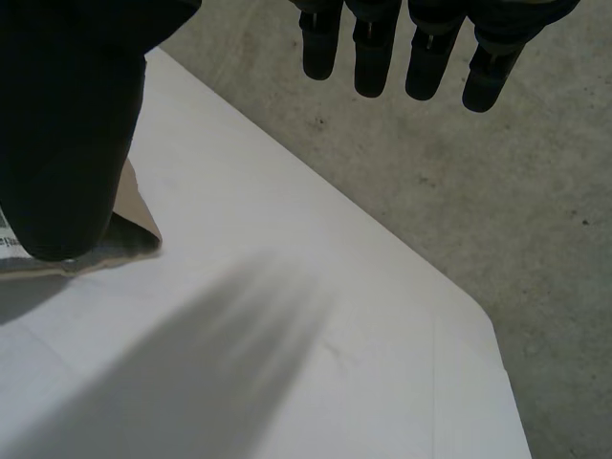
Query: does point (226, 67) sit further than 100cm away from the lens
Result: no
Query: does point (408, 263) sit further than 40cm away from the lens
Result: yes
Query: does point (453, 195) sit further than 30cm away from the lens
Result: yes
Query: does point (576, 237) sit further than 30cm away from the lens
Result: yes
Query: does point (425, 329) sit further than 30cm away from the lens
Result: yes
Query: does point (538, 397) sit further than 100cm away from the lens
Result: no
